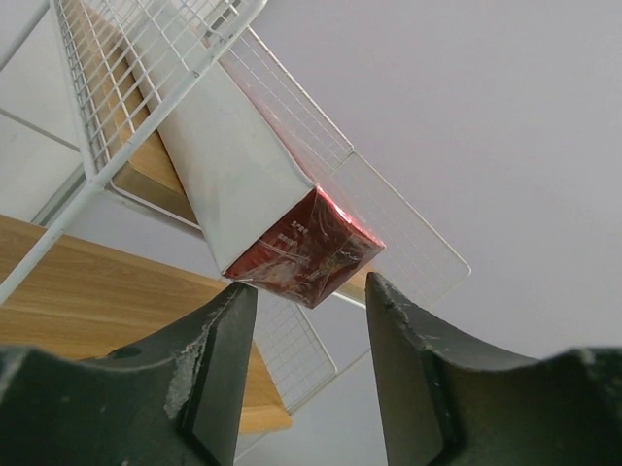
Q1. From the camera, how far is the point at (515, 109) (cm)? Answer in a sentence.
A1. The point at (515, 109) sits about 52.2 cm away.

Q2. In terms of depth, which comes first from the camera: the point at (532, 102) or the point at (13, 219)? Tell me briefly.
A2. the point at (13, 219)

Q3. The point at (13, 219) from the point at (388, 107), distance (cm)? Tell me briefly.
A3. Roughly 45.9 cm.

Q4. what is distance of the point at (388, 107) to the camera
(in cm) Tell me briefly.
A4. 54.6 cm from the camera.

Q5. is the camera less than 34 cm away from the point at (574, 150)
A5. nope

